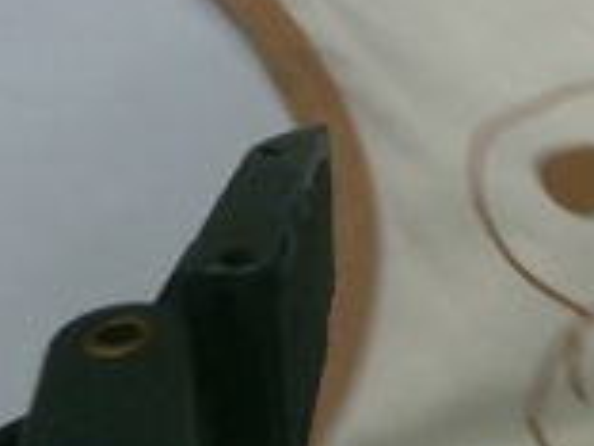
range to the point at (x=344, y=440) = 17 centimetres.
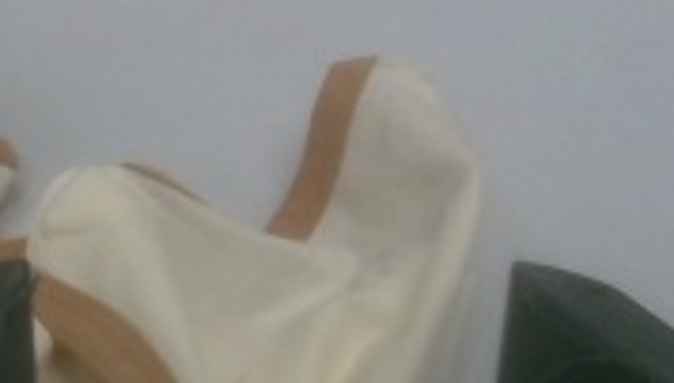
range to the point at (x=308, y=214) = 24 centimetres.
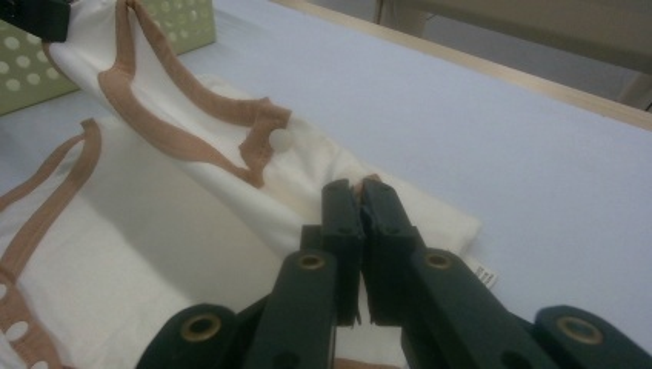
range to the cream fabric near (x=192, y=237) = 21 centimetres.
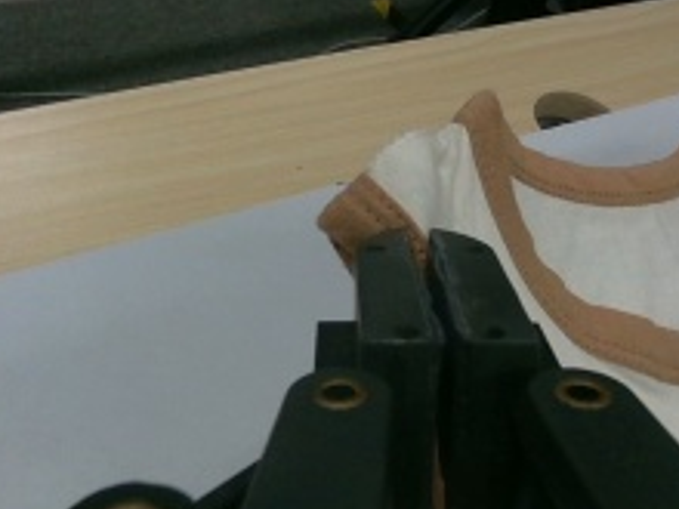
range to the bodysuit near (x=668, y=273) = 17 centimetres.
